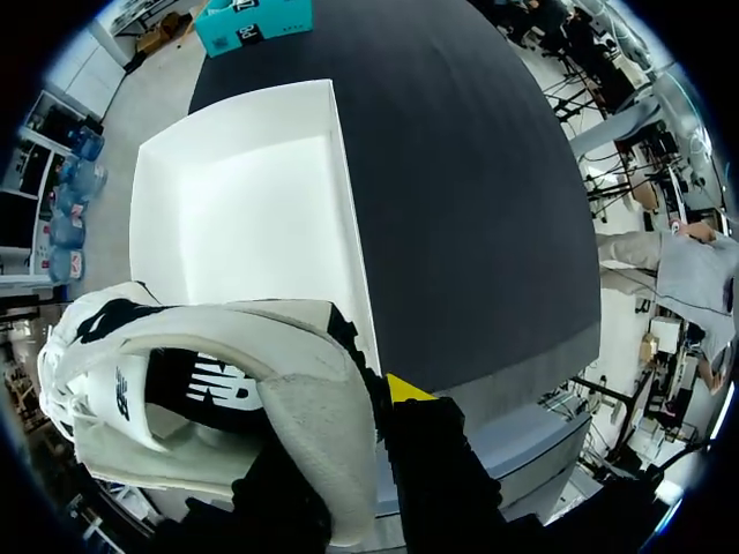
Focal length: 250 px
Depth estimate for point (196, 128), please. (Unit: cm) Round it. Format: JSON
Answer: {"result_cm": 24}
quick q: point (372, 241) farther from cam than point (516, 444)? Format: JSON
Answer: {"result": false}
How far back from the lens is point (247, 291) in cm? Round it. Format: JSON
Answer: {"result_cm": 36}
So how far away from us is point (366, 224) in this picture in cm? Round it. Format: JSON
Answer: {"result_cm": 38}
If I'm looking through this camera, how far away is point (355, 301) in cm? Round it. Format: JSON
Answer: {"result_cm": 38}
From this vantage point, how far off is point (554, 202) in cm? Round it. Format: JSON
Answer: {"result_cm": 43}
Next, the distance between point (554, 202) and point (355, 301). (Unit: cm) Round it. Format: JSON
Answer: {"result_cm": 51}
